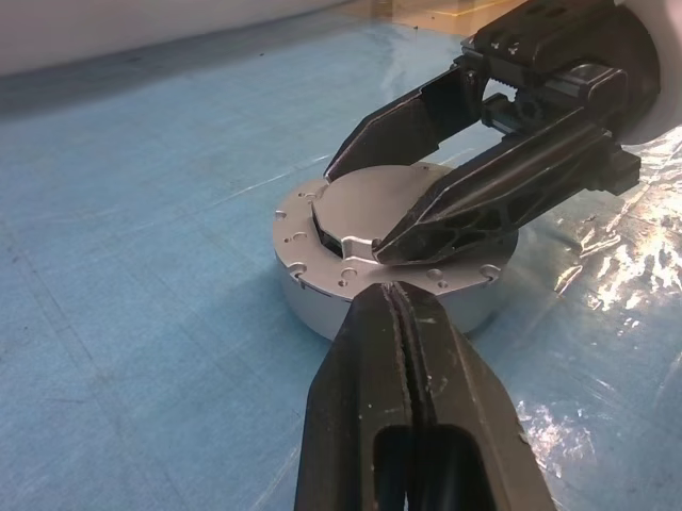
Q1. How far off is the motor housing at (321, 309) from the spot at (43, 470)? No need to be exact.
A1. 102 mm

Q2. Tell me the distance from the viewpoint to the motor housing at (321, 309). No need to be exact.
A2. 141 mm

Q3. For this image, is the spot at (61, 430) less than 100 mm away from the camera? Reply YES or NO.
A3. NO

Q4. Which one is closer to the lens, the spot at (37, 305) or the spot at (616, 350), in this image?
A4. the spot at (616, 350)

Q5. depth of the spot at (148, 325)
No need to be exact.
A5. 178 mm

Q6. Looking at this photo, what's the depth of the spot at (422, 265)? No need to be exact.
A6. 140 mm

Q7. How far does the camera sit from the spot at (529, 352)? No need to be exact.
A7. 156 mm

